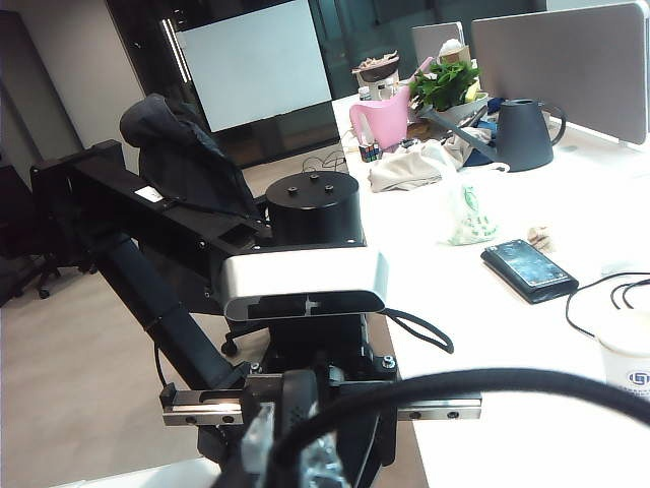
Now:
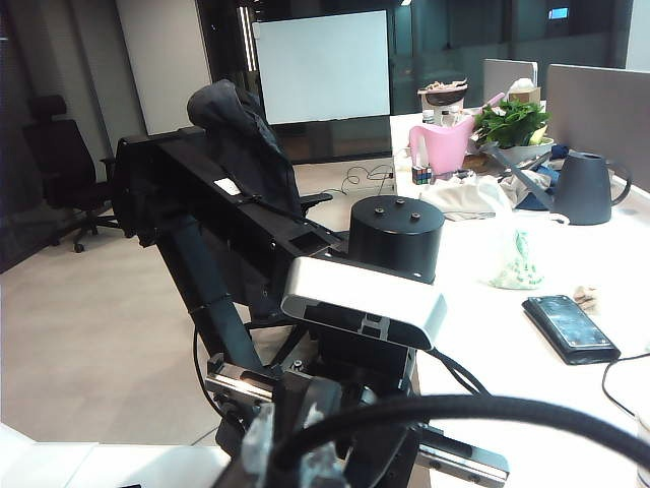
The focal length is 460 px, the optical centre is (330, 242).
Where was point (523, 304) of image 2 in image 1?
[482, 256]
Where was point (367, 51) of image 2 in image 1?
[297, 40]
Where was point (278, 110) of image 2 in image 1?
[221, 115]
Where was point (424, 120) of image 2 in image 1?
[361, 98]
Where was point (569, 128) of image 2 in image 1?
[502, 80]
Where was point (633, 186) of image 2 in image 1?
[568, 123]
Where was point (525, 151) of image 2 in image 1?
[463, 110]
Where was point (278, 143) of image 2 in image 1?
[221, 147]
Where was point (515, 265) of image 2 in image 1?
[468, 220]
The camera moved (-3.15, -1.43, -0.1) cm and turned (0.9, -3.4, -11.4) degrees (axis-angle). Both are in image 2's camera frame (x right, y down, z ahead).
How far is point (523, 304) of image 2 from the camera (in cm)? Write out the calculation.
Match in image 1: (482, 256)
Lens distortion: small
Without the rotation = (482, 256) rotated by (-0.9, 3.4, 11.4) degrees = (506, 297)
Shift in x = 506 − 523 = -17 px
Pixels from centre = 506 − 330 = 176 px
Depth = (focal length × move right − pixels from centre × move ahead) / shift = (460 × (-3.15) − 176 × (-0.1)) / (-17) = (-1449 − (-17.6)) / (-17) = -1431.4 / (-17) = 84.2 cm
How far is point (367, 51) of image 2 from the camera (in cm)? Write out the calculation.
Match in image 1: (297, 40)
Lens distortion: small
Without the rotation = (297, 40) rotated by (-0.9, 3.4, 11.4) degrees = (364, 49)
Shift in x = 364 − 367 = -3 px, too small to triangulate
Estimated depth ≈ 430.5 cm
